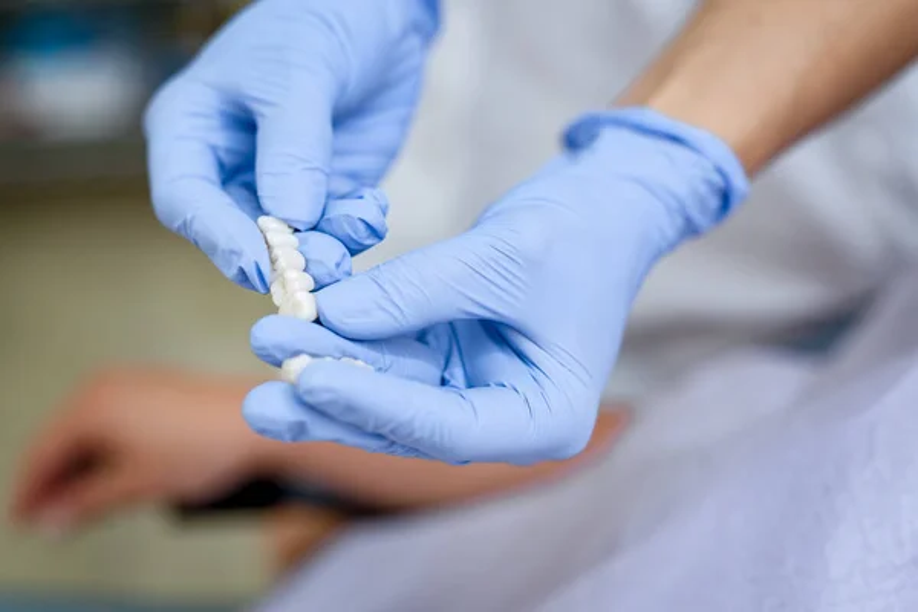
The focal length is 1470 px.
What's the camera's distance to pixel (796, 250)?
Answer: 794 millimetres
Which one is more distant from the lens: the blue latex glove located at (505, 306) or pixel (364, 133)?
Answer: pixel (364, 133)
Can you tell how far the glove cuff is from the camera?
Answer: 535 millimetres
